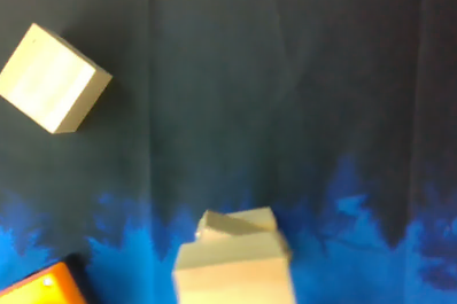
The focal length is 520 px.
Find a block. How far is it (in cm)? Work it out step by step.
Position in the image: (52, 82)
Opposite edges: (13, 55), (90, 110)
Size in the image = sqrt((90 - 13)**2 + (110 - 55)**2) = 95 px
Real size ~ 7.6 cm
Depth = focal length * real size / size in the image = 520 * 7.6 / 95 = 41.6 cm
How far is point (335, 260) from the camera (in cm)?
44.6
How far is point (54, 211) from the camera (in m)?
0.472
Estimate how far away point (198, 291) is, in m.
0.283
